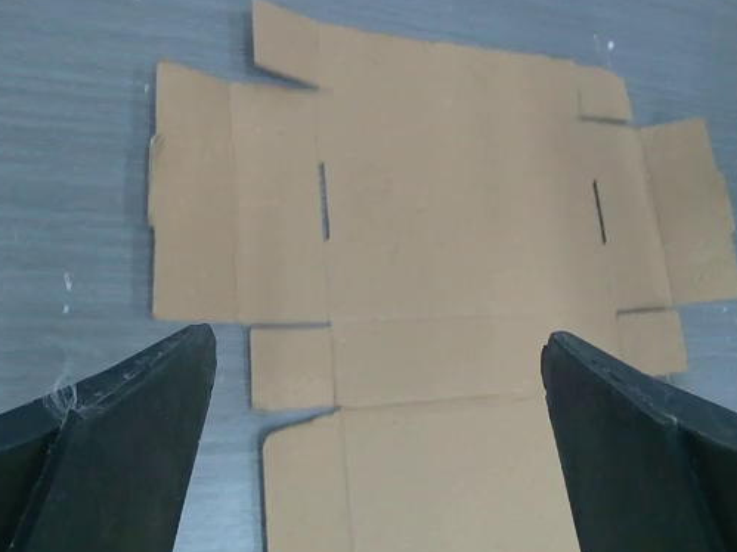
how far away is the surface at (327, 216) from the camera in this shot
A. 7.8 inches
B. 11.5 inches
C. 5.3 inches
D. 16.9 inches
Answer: D.
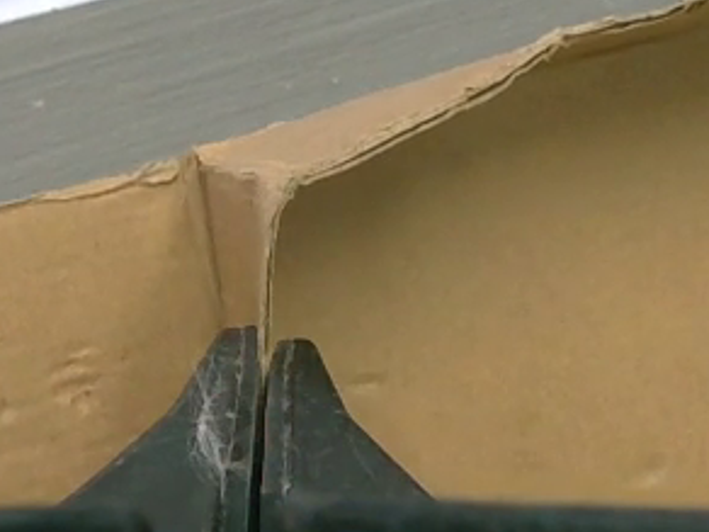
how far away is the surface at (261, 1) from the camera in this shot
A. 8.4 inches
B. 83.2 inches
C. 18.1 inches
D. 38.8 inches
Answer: C.
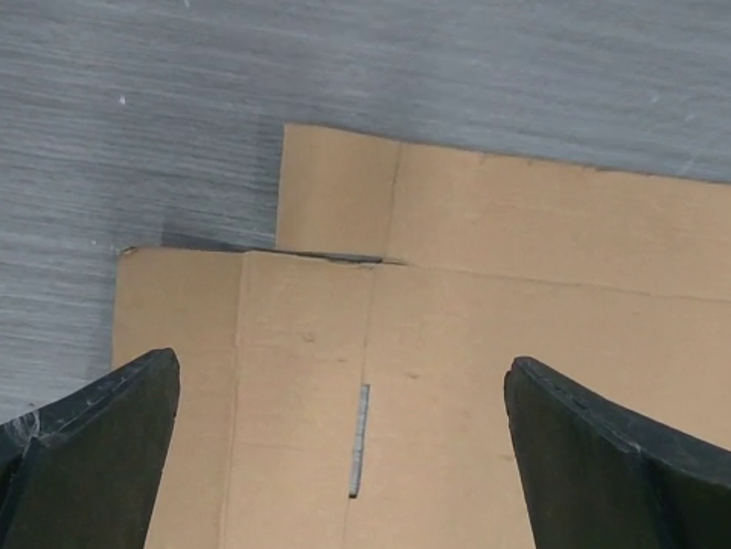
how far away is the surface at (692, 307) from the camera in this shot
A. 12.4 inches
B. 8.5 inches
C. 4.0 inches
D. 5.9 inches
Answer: A.
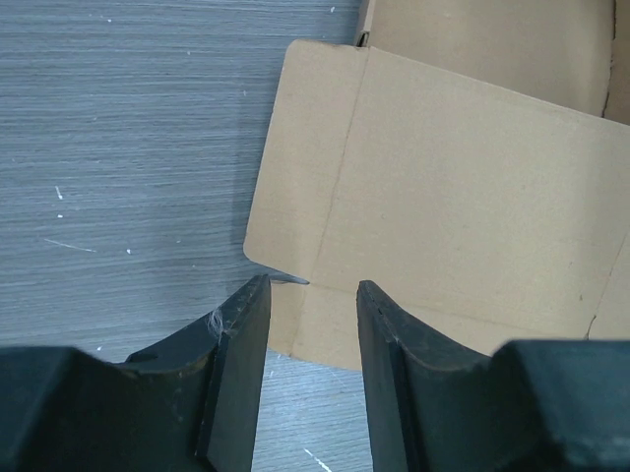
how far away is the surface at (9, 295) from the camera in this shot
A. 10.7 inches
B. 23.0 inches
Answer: A.
